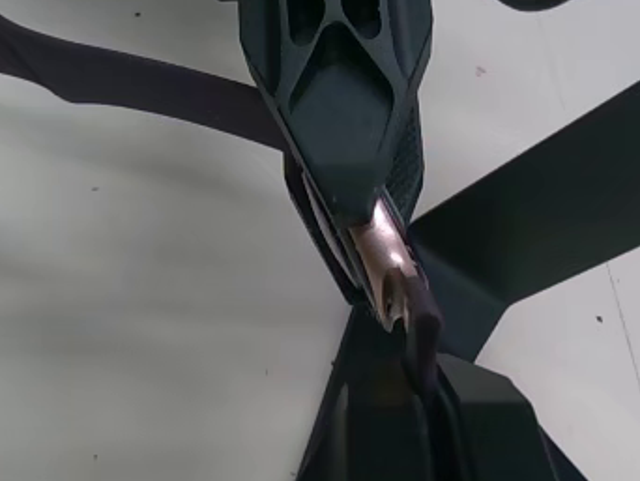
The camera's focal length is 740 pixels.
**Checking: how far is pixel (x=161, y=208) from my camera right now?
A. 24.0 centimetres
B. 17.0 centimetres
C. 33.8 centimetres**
A.

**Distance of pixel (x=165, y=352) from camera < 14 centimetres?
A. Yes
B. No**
B.

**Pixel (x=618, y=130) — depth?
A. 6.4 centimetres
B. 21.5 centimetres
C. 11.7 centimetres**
B.

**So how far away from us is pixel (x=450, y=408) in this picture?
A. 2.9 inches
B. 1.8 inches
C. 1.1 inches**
A.

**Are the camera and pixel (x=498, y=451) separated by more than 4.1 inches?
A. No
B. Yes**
A.

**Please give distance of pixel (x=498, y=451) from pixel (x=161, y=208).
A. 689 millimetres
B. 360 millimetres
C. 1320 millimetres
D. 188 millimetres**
D.

